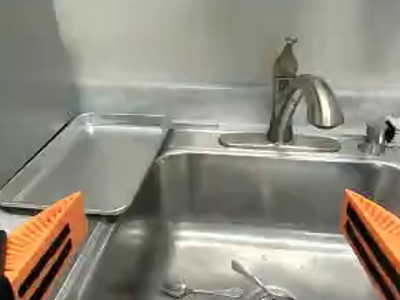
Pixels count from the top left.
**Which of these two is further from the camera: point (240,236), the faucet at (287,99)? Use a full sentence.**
Of point (240,236) and the faucet at (287,99), the more distant from the viewpoint is point (240,236).

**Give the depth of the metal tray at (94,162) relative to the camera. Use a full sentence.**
From the viewpoint of this photo, the metal tray at (94,162) is 67.3 cm away.

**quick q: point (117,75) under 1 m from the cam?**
Yes

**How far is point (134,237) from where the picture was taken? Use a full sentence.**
Point (134,237) sits 60.6 cm from the camera.

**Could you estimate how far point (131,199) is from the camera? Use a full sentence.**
From where the picture was taken, point (131,199) is about 55.5 cm away.

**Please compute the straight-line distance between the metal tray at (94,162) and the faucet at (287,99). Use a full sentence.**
The metal tray at (94,162) and the faucet at (287,99) sit about 39.9 cm from each other.

